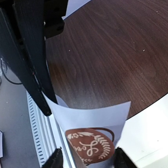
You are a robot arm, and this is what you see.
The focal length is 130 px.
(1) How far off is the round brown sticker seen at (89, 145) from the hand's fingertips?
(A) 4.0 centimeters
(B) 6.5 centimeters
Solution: (A) 4.0 centimeters
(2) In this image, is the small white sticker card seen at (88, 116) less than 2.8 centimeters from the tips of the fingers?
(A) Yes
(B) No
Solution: (B) No
